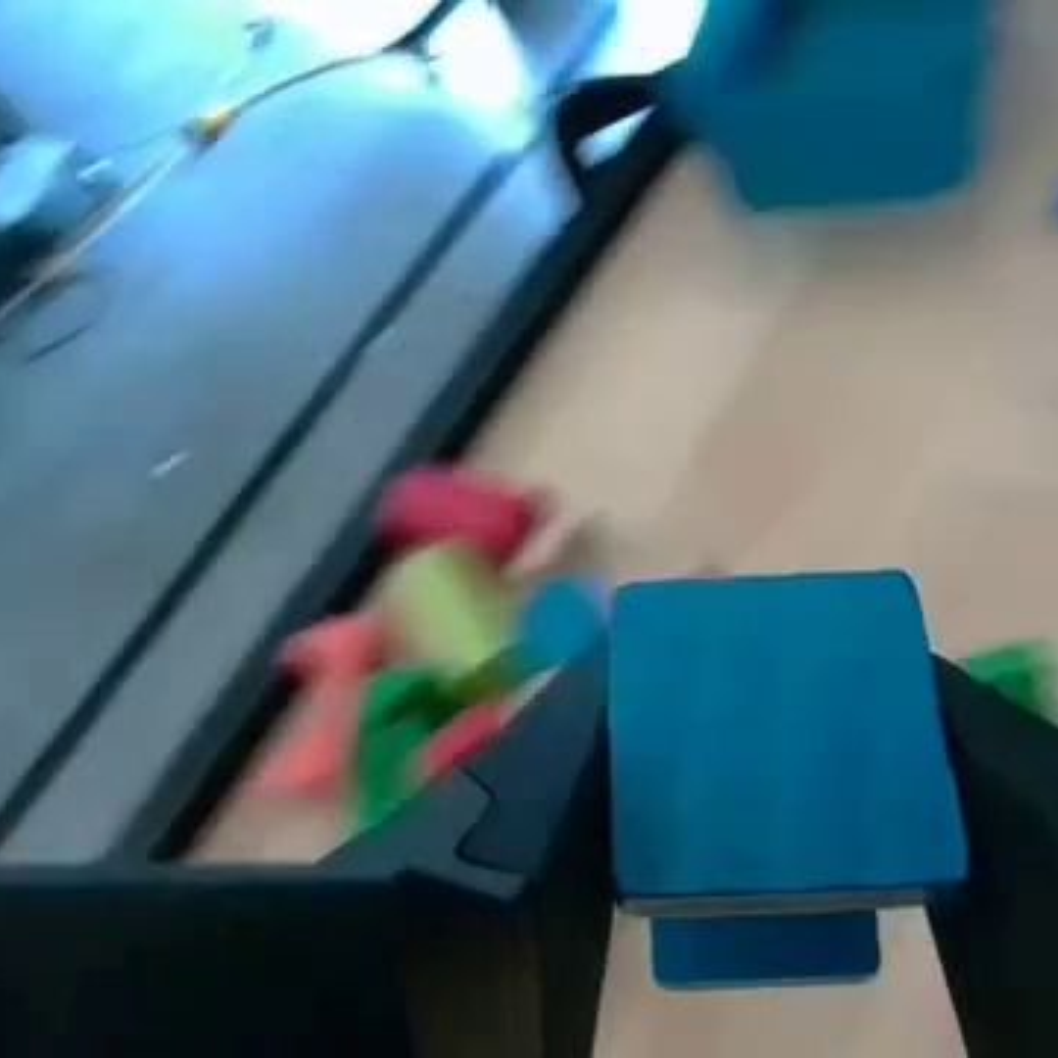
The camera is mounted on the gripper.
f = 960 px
If a person described the blue block near (789, 809) as being to the left of the green block near (448, 606) here, did they get it right? No.
Using column numbers that increase to the right, is the column of the blue block near (789, 809) the bigger number compared with the green block near (448, 606)? Yes.
If an editor dragged the two together until they overlapped, respecting occlusion by depth, which of the blue block near (789, 809) or the green block near (448, 606) would get covered? The green block.
